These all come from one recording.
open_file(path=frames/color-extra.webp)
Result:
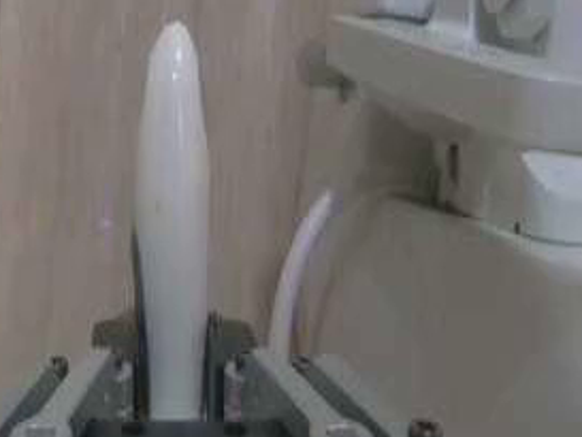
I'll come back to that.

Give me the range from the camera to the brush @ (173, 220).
7 in.
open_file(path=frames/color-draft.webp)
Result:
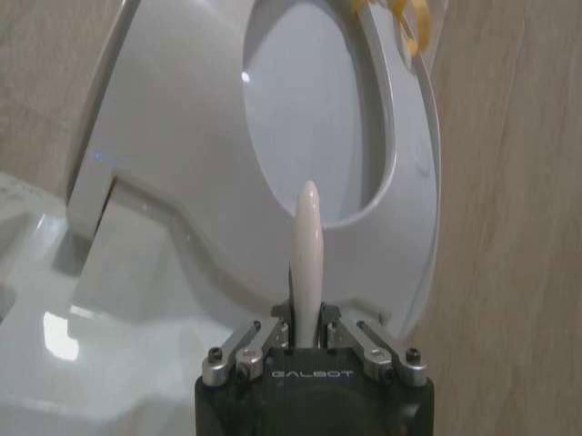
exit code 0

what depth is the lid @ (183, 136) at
10 in.
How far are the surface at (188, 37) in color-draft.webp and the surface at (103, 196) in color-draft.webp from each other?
5 in.
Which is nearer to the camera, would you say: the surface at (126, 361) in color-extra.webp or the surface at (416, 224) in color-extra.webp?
The surface at (126, 361) in color-extra.webp.
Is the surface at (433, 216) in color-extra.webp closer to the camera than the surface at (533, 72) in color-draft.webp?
Yes.
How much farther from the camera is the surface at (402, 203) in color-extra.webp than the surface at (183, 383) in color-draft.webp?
12 in.
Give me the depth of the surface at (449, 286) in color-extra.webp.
20 in.
